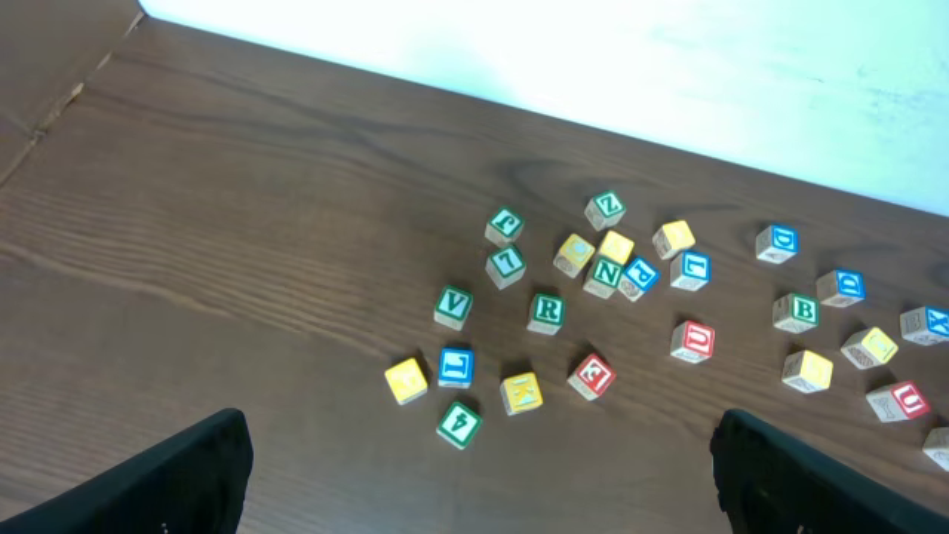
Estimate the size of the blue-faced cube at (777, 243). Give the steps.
Physical size ~ 4.3 cm
Endpoints: (777, 226), (777, 263)
Size in the image = 263 - 226 = 37 px
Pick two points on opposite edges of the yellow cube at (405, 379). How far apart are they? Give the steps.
Physical size ~ 3.5 cm
Endpoints: (398, 364), (415, 398)
Size in the image = sqrt((415 - 398)**2 + (398 - 364)**2) = 38 px
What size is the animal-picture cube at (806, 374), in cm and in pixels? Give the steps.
Physical size ~ 3.9 cm
Endpoints: (799, 389), (816, 354)
Size in the image = sqrt((816 - 799)**2 + (389 - 354)**2) = 39 px
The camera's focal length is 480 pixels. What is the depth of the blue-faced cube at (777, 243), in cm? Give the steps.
Distance from the camera = focal length * physical size / size in the image = 480 * 4.3 / 37 = 55.8 cm
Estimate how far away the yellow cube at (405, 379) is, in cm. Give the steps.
Distance from the camera = focal length * physical size / size in the image = 480 * 3.5 / 38 = 44.2 cm
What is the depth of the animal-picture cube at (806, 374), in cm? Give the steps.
Distance from the camera = focal length * physical size / size in the image = 480 * 3.9 / 39 = 48.0 cm
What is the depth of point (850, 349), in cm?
51.0
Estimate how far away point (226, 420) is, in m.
0.088
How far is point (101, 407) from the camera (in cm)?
43.2
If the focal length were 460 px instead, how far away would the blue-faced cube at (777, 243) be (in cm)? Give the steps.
Distance from the camera = focal length * physical size / size in the image = 460 * 4.3 / 37 = 53.5 cm
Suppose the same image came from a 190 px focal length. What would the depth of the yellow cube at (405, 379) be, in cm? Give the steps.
Distance from the camera = focal length * physical size / size in the image = 190 * 3.5 / 38 = 17.5 cm
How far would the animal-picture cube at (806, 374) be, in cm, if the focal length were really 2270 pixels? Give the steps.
Distance from the camera = focal length * physical size / size in the image = 2270 * 3.9 / 39 = 227.0 cm
